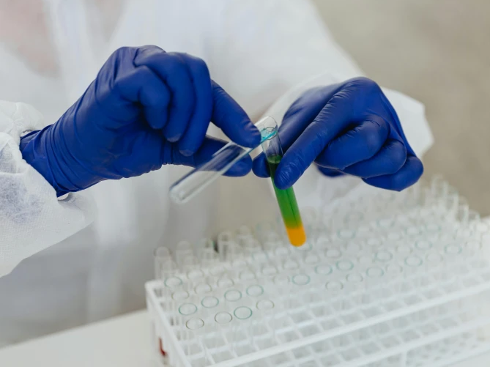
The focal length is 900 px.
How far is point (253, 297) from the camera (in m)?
0.579
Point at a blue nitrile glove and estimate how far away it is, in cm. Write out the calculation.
Pixel: (138, 121)
Endpoints: (22, 154), (228, 97)
Size in pixels = √((228 − 22)² + (154 − 97)²) = 214 px
Actual size ≈ 12.8 cm
Depth = focal length × actual size ÷ size in pixels = 900 × 12.8 ÷ 214 = 53.8 cm
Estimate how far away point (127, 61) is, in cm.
52.3
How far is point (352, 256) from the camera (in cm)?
62.4
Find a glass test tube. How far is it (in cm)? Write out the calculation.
Pixel: (284, 193)
Endpoints: (268, 129), (299, 245)
Size in pixels = √((299 − 268)² + (245 − 129)²) = 120 px
Actual size ≈ 7.7 cm
Depth = focal length × actual size ÷ size in pixels = 900 × 7.7 ÷ 120 = 57.8 cm
